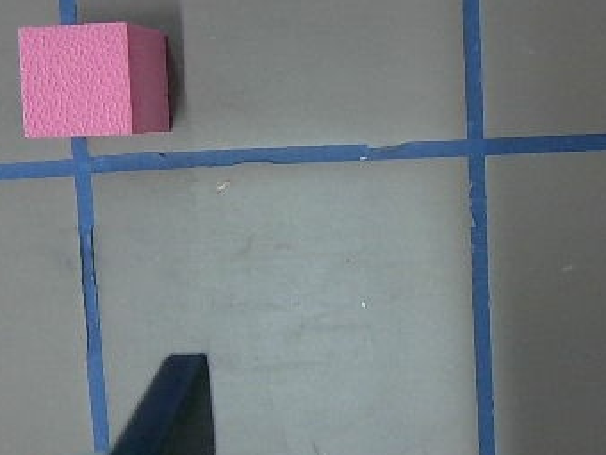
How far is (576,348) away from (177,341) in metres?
0.24

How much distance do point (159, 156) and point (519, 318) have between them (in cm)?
23.5

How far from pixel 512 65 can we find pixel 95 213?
266 millimetres

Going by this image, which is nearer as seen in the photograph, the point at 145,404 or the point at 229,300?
the point at 145,404

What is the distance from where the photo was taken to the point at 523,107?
0.47 m

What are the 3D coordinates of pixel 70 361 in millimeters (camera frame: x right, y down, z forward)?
(-142, 82, 543)

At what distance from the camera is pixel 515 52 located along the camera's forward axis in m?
0.46

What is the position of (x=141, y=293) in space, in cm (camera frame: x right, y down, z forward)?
(-9.7, 4.0, 52.8)

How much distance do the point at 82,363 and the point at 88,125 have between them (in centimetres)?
16.5

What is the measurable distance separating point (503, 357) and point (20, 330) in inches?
11.72

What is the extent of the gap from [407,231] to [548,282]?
0.09 m

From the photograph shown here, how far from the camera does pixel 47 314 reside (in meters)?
0.54

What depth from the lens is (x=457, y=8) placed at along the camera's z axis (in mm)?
465

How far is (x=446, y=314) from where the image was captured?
49.5cm

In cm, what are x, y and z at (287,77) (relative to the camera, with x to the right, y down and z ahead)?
(-0.9, -8.8, 49.0)

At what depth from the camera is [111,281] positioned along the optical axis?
53.0cm

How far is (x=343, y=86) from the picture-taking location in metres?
0.48

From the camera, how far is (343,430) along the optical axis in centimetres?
51.8

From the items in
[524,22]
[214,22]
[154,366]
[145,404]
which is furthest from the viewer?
[154,366]

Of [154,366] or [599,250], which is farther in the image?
[154,366]

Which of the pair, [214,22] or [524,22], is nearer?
[524,22]

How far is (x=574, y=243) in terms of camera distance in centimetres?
47.4

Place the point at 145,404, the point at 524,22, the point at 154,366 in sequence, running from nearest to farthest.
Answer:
1. the point at 145,404
2. the point at 524,22
3. the point at 154,366
